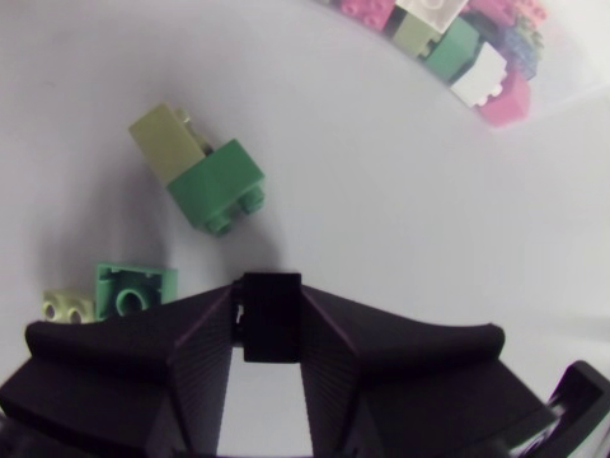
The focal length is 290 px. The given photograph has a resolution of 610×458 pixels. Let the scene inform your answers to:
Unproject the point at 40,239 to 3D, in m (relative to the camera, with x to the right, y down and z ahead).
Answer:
(-0.142, 0.008, 0.107)

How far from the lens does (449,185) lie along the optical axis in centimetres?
14.8

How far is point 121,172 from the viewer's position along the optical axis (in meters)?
0.120

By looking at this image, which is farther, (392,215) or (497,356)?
(392,215)

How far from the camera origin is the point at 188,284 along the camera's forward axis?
12.1cm

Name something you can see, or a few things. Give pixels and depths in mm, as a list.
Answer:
- light green brick (131, 291): 97 mm
- pale yellow brick (168, 138): 96 mm
- dark brick (271, 323): 91 mm

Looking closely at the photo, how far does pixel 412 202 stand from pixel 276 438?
139 mm

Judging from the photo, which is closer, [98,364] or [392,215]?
[98,364]

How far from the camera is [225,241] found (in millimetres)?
125

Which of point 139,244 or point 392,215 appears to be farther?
point 392,215

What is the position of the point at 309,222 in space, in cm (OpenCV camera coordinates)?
(0.2, -0.3, 13.3)

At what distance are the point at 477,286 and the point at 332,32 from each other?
0.568 feet

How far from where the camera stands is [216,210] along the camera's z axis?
9.6 centimetres

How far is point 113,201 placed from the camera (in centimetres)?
11.8

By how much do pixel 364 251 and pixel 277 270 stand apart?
0.137ft

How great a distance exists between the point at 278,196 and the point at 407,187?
6.7 cm

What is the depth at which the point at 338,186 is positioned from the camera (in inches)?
5.38

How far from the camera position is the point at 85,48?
12.1cm
